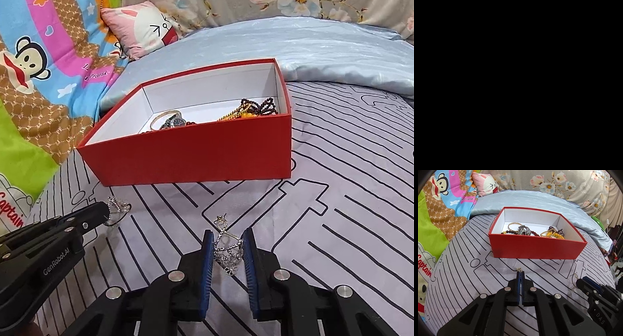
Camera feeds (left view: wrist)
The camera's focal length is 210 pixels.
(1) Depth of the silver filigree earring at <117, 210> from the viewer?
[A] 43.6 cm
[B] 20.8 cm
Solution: B
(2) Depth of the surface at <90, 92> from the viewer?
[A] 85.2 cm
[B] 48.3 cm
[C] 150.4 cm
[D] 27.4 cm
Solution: B
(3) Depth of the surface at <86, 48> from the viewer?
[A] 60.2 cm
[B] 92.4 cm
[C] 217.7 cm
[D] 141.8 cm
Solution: A
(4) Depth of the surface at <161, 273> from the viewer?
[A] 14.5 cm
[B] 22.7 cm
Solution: A
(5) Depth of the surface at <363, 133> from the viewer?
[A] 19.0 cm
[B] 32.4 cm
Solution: A
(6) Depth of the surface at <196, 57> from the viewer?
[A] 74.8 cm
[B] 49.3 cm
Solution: B
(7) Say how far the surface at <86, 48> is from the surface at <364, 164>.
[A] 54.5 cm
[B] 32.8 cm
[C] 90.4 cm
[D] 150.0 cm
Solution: C
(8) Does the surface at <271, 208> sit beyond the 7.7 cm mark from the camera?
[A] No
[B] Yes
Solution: B
